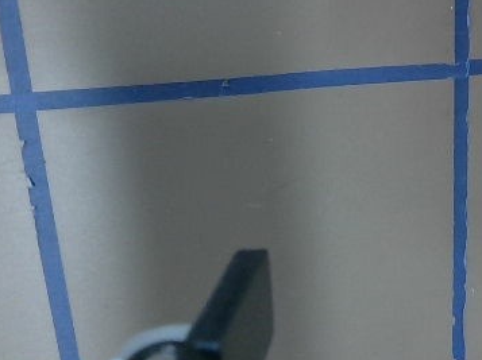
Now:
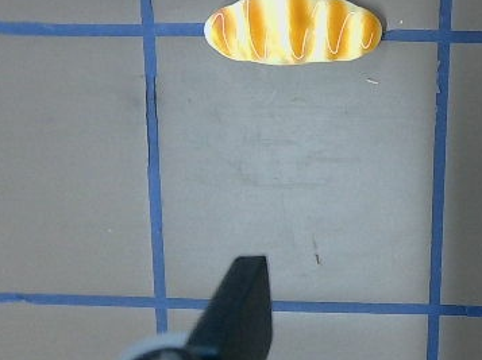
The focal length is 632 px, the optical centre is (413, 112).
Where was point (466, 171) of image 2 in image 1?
[102, 291]
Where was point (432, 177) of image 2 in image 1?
[49, 308]
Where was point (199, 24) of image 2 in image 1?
out of view
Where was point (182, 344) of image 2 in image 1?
on the gripper
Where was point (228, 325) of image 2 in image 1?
on the gripper
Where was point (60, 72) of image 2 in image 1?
out of view
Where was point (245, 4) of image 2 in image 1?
out of view
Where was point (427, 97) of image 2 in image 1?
[14, 197]
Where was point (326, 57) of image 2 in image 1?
out of view
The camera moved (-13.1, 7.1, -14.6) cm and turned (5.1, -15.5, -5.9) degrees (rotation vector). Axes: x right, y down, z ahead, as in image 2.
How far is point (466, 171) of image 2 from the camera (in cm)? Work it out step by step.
Match in image 1: (102, 291)
Lens distortion: small
Without the rotation = (102, 291) rotated by (-5.1, 15.5, 5.9) degrees = (270, 311)
Disparity in x = 270 - 466 = -196 px
Pixels from centre = 270 - 413 = -143 px
Depth = (focal length · move right - pixels from centre · move ahead) / disparity = (632 · (-13.1) - (-143) · (-14.6)) / (-196) = (-8279.2 - 2087.8) / (-196) = -10367 / (-196) = 52.9 cm
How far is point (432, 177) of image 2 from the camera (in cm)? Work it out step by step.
Match in image 1: (49, 308)
Lens distortion: small
Without the rotation = (49, 308) rotated by (-5.1, 15.5, 5.9) degrees = (225, 319)
Disparity in x = 225 - 432 = -207 px
Pixels from centre = 225 - 413 = -188 px
Depth = (focal length · move right - pixels from centre · move ahead) / disparity = (632 · (-13.1) - (-188) · (-14.6)) / (-207) = (-8279.2 - 2744.8) / (-207) = -11024 / (-207) = 53.3 cm
